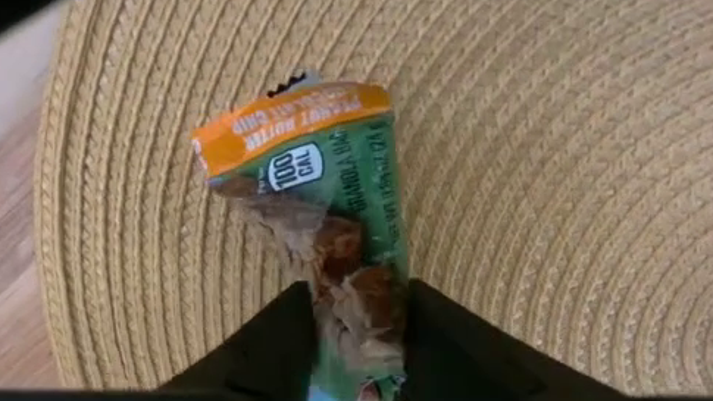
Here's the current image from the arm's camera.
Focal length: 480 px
The z-distance from the camera to pixel [90, 238] is 11.5 centimeters.
Looking through the camera, pixel [678, 307] is about 11.7 centimeters away.
The distance between the lens and the green-and-orange granola bar near [335, 231] is 9.4 centimeters.
Relative to the camera, the wrapper near [356, 297] sits at a depth of 9.4 centimeters.
The depth of pixel [477, 110] is 10.9 centimeters.
The camera is separated from pixel [357, 304] by 9.5 centimeters.
Between pixel [5, 347] and pixel [366, 96], the one more in the foreground is pixel [366, 96].
The camera's distance to pixel [621, 138] comes out to 10.9 centimeters.
